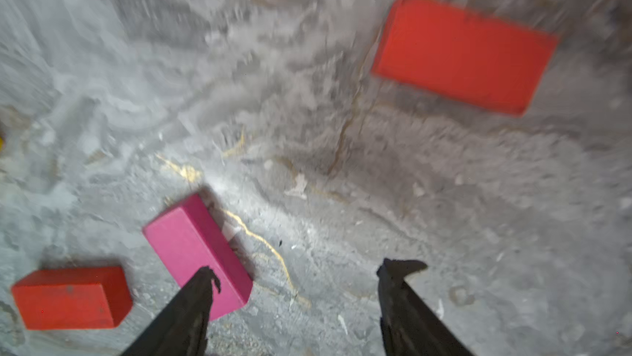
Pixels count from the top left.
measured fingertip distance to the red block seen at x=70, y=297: 13.8 centimetres
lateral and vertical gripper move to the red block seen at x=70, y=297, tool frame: left 12.8 centimetres; down 4.7 centimetres
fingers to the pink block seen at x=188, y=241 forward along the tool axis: 2.6 centimetres
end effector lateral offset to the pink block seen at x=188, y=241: left 5.5 centimetres
